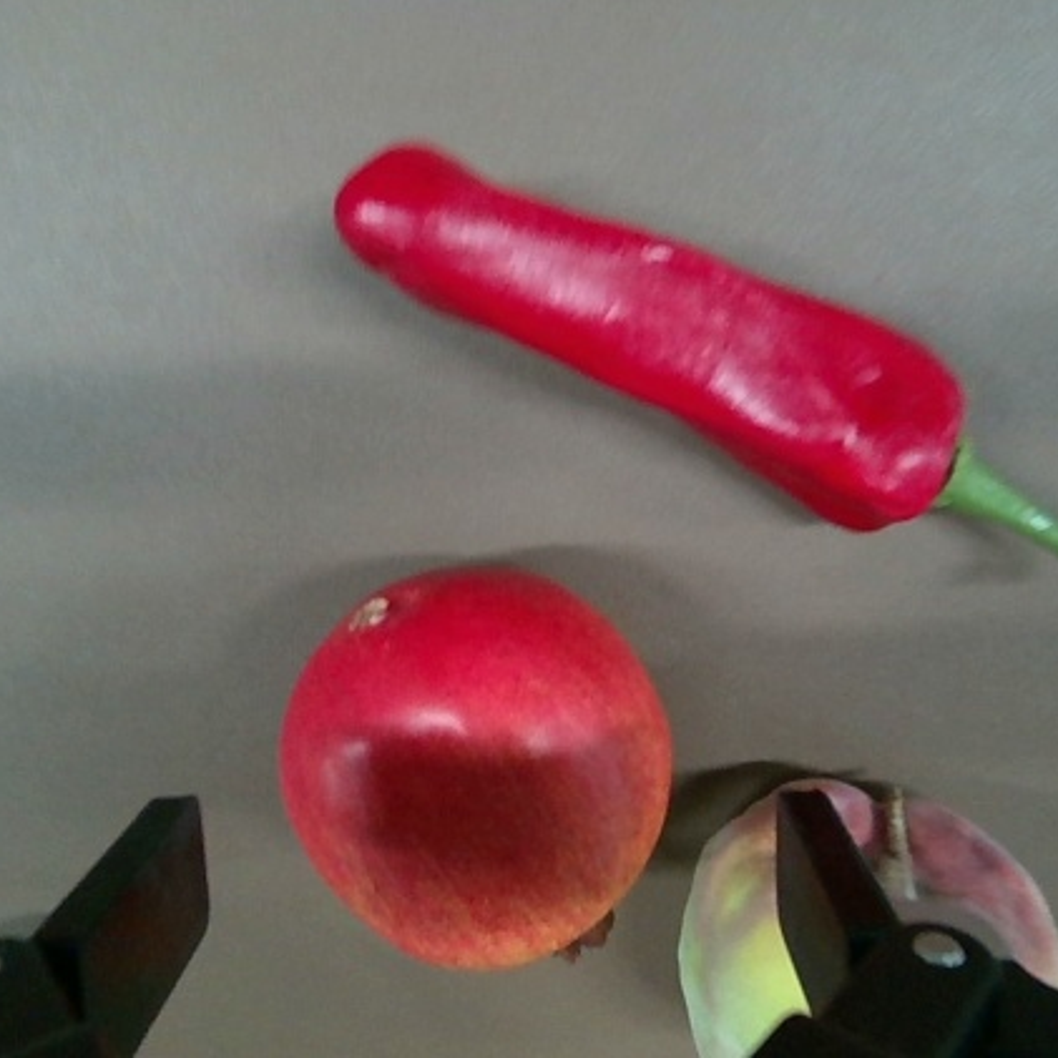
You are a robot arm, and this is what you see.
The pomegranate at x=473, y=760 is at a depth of 166 mm.
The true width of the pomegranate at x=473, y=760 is 73 mm.
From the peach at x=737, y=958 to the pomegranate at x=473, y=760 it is 70 mm.
